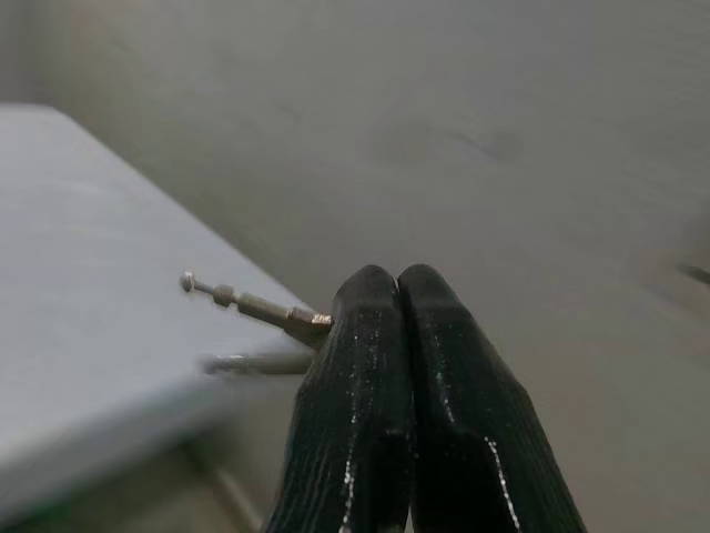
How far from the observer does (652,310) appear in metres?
0.311

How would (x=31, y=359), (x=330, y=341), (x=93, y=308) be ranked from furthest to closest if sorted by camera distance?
(x=93, y=308) > (x=31, y=359) > (x=330, y=341)

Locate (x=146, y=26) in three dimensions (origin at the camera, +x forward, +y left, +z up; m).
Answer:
(0.832, 0.384, 0.440)

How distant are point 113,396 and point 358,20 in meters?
0.408

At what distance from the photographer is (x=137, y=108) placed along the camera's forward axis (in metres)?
0.899

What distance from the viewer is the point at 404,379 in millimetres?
63

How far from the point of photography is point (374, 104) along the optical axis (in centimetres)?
46.4

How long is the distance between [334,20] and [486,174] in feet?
0.821

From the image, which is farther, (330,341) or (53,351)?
(53,351)

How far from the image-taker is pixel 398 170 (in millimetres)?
457

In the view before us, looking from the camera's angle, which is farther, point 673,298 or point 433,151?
point 433,151

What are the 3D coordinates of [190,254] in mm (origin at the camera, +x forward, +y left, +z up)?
(441, 160, 7)

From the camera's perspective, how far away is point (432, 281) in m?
0.088

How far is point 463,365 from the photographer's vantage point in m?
0.064

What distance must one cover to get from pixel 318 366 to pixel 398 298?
0.080ft

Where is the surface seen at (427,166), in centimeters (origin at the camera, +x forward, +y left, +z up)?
(42.9, -7.2, 9.2)

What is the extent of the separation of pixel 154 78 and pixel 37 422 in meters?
0.764

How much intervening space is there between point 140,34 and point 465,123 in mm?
745

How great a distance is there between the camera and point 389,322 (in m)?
0.072

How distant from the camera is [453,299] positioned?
82 millimetres

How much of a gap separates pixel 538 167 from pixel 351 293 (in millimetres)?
316

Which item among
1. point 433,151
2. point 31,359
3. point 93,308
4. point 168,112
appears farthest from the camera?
point 168,112

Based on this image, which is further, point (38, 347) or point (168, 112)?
point (168, 112)
